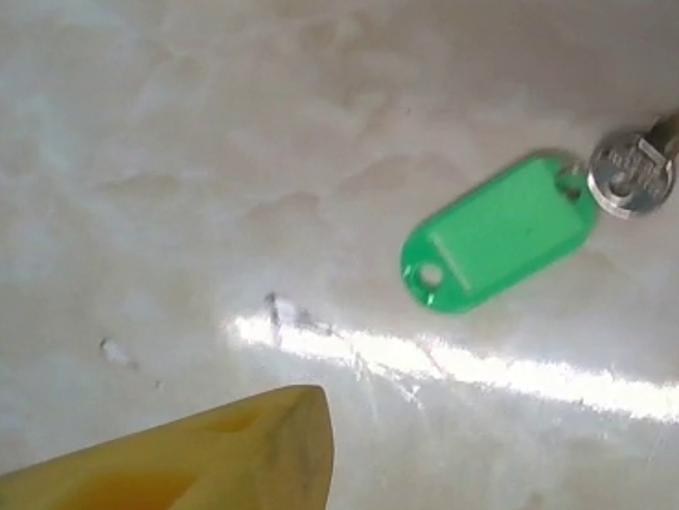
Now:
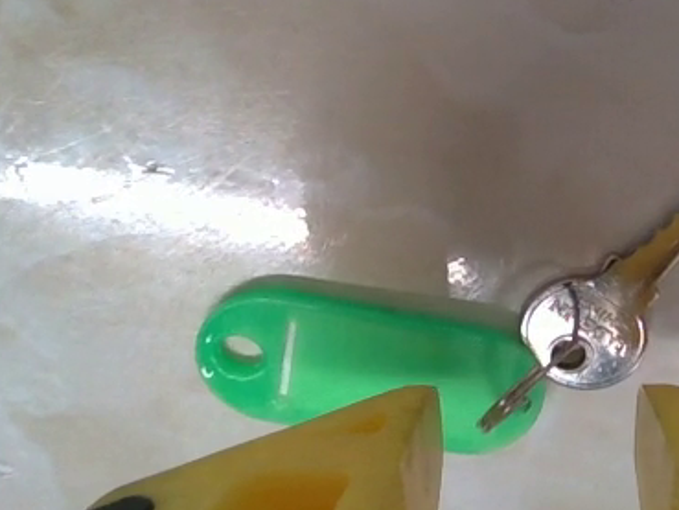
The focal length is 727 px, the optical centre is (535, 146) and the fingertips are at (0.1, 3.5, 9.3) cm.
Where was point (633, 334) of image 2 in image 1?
[665, 173]
